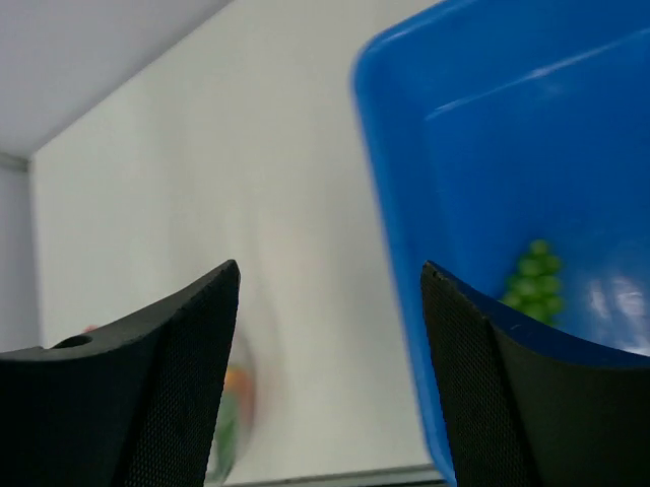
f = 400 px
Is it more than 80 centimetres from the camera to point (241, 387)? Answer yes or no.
No.
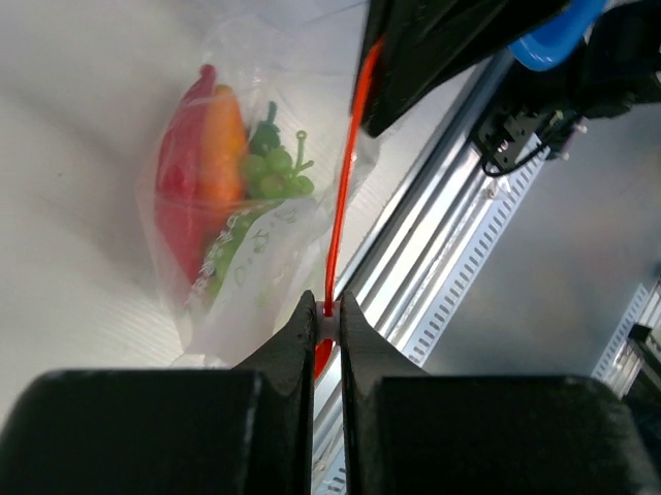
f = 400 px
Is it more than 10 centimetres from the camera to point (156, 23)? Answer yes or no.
Yes.
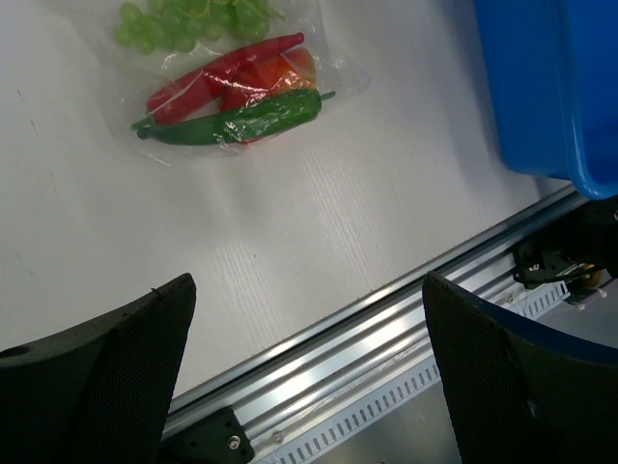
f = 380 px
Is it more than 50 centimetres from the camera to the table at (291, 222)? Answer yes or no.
No.
